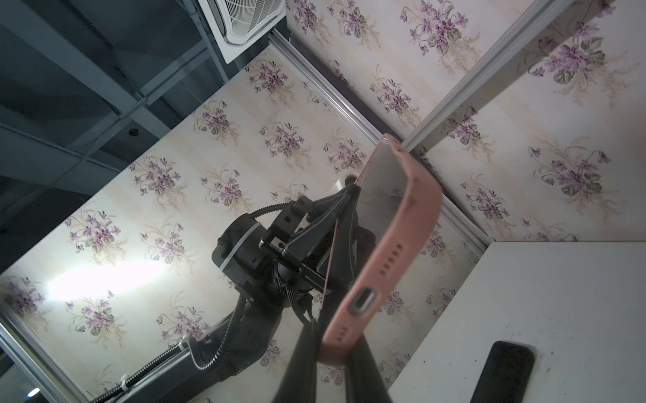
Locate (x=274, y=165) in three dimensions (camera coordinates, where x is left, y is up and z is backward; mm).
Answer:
(152, 107, -754)

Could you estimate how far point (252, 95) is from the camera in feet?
2.553

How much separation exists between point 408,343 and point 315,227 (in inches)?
26.28

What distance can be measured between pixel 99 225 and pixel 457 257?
1.065 m

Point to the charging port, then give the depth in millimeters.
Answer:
[363, 300], 70 millimeters

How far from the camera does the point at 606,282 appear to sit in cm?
37.5

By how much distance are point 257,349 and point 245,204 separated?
502 millimetres

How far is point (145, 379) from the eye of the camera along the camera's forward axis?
297 millimetres

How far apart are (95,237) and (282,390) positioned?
87.1 centimetres

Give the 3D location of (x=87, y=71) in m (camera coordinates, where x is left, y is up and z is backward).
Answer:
(1.714, 0.885, -1.761)

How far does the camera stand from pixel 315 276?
0.724 ft

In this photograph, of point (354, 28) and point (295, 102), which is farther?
point (295, 102)

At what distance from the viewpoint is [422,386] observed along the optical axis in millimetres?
527

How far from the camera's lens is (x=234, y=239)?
0.294 metres

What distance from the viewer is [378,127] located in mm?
772

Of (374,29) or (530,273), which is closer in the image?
(530,273)

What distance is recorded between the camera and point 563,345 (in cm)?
36.1

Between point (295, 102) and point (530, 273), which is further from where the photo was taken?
point (295, 102)
